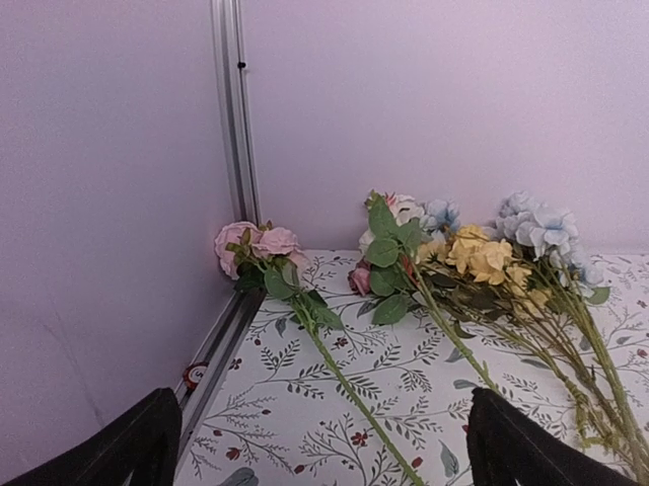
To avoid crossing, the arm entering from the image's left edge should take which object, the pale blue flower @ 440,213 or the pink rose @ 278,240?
the pink rose
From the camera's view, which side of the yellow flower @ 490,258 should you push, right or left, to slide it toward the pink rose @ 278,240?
right
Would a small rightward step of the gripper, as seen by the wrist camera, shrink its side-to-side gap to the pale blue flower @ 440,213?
yes
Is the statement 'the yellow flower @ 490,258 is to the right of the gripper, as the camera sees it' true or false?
true
